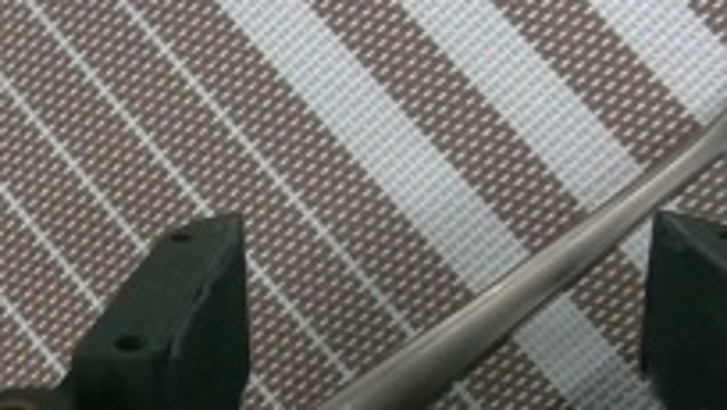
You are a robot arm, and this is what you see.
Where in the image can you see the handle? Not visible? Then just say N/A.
x=468, y=336

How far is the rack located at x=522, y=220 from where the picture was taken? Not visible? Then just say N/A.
N/A

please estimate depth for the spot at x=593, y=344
Approx. 12.5 cm

